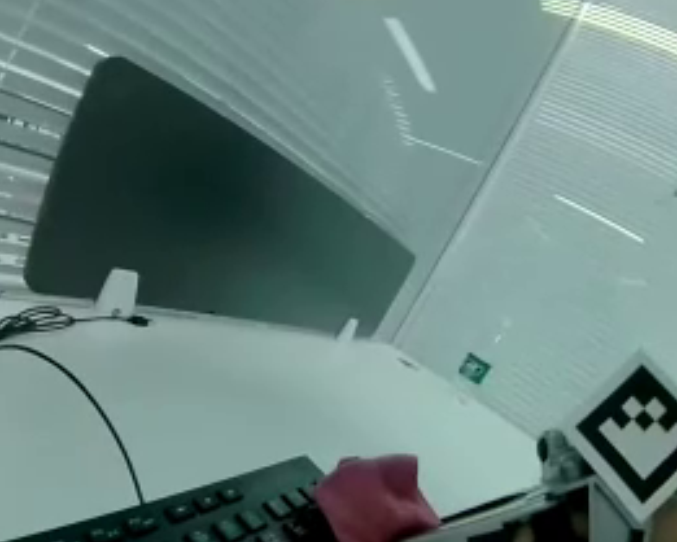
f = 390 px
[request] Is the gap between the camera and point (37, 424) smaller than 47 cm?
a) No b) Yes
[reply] b) Yes
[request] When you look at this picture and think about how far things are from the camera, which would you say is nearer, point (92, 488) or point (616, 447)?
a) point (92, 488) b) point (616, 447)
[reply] b) point (616, 447)
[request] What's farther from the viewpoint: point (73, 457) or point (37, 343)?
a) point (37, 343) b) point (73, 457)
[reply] a) point (37, 343)
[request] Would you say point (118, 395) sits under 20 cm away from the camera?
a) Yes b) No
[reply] b) No
